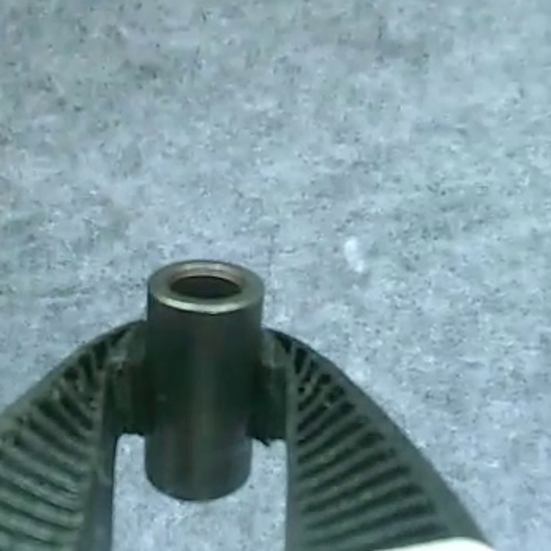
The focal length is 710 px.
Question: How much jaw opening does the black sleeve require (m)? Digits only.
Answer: 0.018

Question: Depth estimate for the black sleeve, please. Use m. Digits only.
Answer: 0.109

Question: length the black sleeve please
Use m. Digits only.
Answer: 0.039

